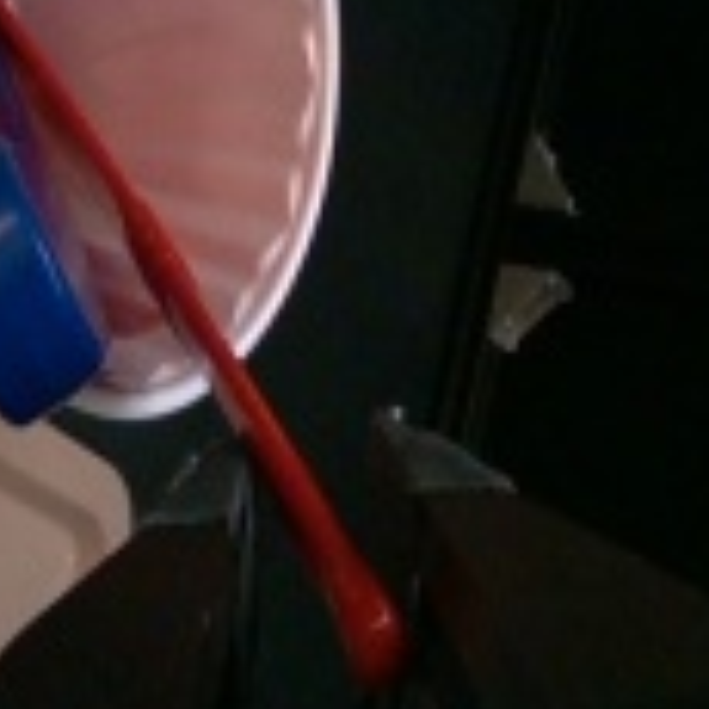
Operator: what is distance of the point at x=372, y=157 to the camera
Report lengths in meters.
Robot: The depth is 0.387 meters.
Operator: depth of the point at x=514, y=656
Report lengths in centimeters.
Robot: Depth: 8.7 centimeters.
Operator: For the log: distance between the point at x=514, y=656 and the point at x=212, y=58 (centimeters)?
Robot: Close to 15.3 centimeters.
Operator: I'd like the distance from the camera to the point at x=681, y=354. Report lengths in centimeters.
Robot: 40.5 centimeters from the camera.
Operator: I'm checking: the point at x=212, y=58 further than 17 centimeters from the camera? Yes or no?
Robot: Yes
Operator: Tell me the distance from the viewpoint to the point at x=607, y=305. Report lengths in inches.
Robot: The point at x=607, y=305 sits about 16.8 inches away.
